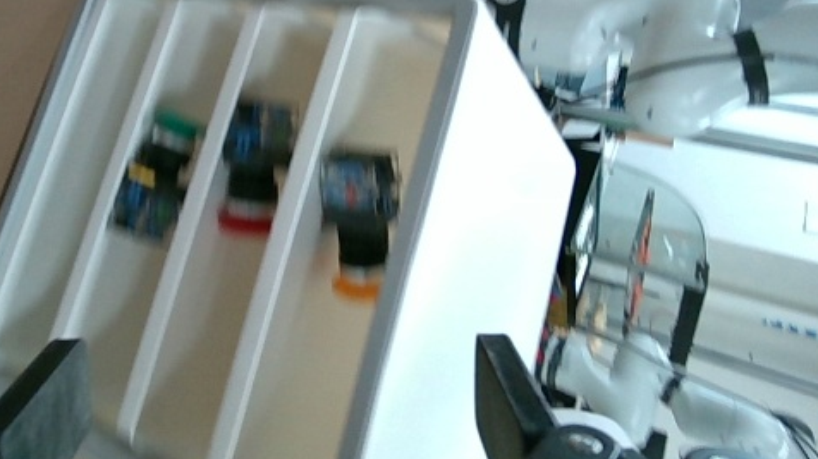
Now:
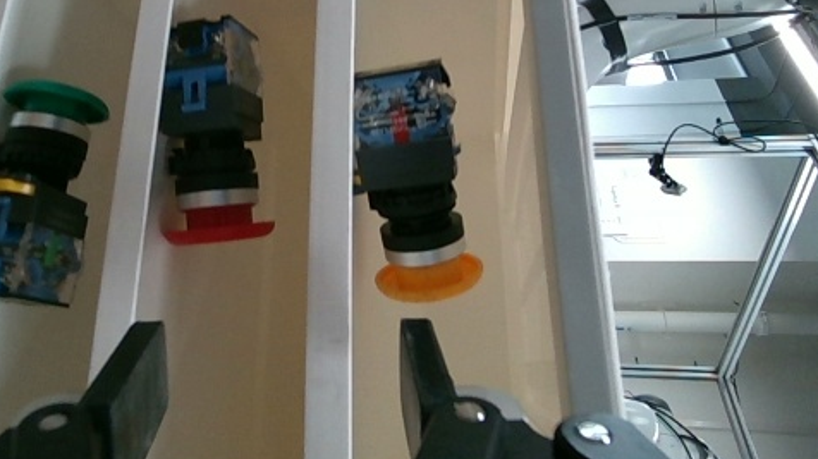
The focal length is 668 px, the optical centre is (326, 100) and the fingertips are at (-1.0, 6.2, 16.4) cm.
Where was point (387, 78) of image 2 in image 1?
[351, 159]
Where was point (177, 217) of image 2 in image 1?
[227, 211]
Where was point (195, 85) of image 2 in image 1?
[243, 141]
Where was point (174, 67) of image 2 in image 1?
[234, 129]
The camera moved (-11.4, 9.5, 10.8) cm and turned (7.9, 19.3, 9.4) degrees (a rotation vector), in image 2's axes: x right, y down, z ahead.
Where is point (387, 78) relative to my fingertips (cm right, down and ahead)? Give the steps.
Match in image 1: (351, 159)
Lens distortion: small
With the camera's turn undone = (351, 159) rotated by (-7.9, -19.3, -9.4) degrees = (137, 273)
Shift in x = 137 - 387 = -250 px
Pixels from centre = 137 - 326 = -189 px
Depth = (focal length * move right - pixels from centre * move ahead) / shift = (668 * (-11.4) - (-189) * 10.8) / (-250) = (-7615.2 - (-2041.2)) / (-250) = -5574 / (-250) = 22.3 cm
Right of the camera = (x - centre x) * depth / focal length = (387 - 326) * 22.3 / 668 = 2.0 cm
Down from the camera = (y - centre y) * depth / focal length = (78 - 100) * 22.3 / 668 = -0.7 cm
Offset = (right, down, depth) - fingertips = (2.0, -0.7, 22.3) - (-1.0, 6.2, 16.4) = (3.0, -6.9, 5.9) cm
If I closed now, would that point be between the fingertips? no
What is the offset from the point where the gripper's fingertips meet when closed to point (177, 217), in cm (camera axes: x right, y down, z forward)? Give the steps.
Match in image 1: (227, 211)
Lens distortion: small
With the camera's turn undone = (227, 211) rotated by (-7.9, -19.3, -9.4) degrees = (-1, 365)
Shift in x = -1 - 177 = -178 px
Pixels from centre = -1 - 326 = -327 px
Depth = (focal length * move right - pixels from centre * move ahead) / shift = (668 * (-11.4) - (-327) * 10.8) / (-178) = (-7615.2 - (-3531.6)) / (-178) = -4083.6 / (-178) = 22.9 cm
Right of the camera = (x - centre x) * depth / focal length = (177 - 326) * 22.9 / 668 = -5.1 cm
Down from the camera = (y - centre y) * depth / focal length = (217 - 100) * 22.9 / 668 = 4.0 cm
Offset = (right, down, depth) - fingertips = (-5.1, 4.0, 22.9) - (-1.0, 6.2, 16.4) = (-4.1, -2.2, 6.5) cm
If I closed now, would that point be between the fingertips? no
